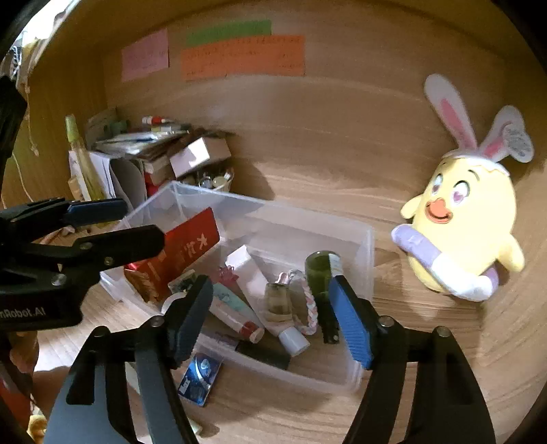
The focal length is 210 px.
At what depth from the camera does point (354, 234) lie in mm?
210

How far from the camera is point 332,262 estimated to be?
0.201 m

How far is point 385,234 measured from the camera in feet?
0.982

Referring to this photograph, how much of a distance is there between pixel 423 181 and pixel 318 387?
0.312m

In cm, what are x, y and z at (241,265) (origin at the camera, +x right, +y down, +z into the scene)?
(-3.1, 4.4, 23.7)

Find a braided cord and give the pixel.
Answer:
(311, 310)

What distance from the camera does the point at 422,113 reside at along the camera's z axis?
7.91 inches

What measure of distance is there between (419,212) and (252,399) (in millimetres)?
275

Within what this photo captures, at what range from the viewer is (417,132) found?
220mm

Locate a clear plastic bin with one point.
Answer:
(274, 207)

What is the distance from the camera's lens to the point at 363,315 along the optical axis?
77 millimetres

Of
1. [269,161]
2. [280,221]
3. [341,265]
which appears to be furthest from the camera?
[269,161]

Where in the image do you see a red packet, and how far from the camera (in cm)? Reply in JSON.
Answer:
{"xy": [185, 246], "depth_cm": 23.2}

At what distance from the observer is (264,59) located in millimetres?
230

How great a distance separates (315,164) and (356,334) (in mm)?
277

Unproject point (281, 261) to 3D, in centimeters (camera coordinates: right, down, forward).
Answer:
(1.5, 4.3, 25.8)

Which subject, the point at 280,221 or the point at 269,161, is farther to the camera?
the point at 269,161

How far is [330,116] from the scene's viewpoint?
0.257 m

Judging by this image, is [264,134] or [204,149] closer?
[204,149]

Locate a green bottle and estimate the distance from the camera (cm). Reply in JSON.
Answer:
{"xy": [320, 270], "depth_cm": 19.9}

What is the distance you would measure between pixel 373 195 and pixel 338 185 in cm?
6.0

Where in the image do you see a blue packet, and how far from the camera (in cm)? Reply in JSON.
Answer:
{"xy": [200, 376], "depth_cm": 14.4}
